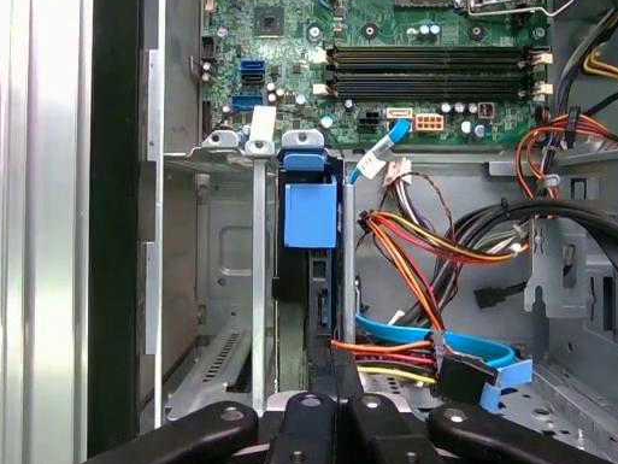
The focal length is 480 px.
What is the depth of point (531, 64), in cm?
32.0
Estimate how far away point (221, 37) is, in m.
0.34
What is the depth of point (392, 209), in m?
0.34
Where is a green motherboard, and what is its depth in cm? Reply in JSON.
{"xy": [383, 9], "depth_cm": 33.8}
